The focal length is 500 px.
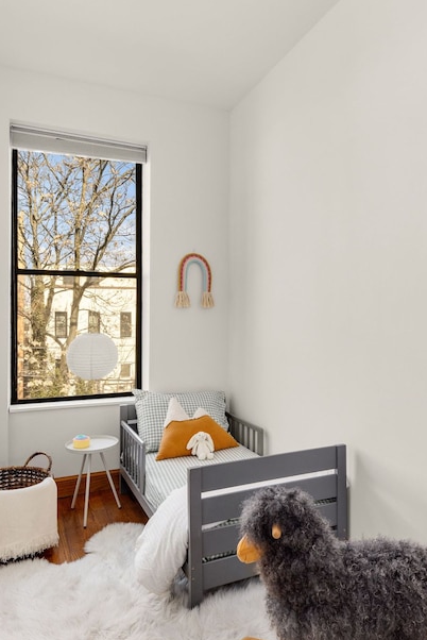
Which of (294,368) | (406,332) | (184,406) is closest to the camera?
(406,332)

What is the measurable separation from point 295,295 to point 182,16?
155 cm

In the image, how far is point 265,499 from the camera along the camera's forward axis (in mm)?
1509

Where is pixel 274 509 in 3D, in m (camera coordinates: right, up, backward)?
(0.18, -0.56, -1.47)

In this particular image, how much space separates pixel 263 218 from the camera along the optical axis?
3.12 m

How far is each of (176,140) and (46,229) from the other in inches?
43.2

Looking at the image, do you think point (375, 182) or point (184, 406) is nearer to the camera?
point (375, 182)

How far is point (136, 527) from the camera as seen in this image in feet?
9.09

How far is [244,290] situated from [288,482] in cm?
151

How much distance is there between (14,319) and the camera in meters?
3.39

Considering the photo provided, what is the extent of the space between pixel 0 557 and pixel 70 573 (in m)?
0.36

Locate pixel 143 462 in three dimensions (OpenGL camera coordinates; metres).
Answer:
(-0.38, -0.79, -2.77)

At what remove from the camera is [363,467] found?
2.19 m

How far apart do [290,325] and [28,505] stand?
5.31 feet

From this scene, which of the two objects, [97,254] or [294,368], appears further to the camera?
[97,254]

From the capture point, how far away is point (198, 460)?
2.85 metres

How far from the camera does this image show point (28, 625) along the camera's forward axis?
191 centimetres

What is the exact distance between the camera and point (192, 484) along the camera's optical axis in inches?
75.5

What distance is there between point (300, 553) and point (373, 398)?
883mm

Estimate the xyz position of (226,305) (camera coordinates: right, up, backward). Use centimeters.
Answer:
(10, 11, -363)

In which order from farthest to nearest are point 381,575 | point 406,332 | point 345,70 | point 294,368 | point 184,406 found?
point 184,406
point 294,368
point 345,70
point 406,332
point 381,575

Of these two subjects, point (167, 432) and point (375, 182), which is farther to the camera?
point (167, 432)

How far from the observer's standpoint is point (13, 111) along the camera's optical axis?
310 cm
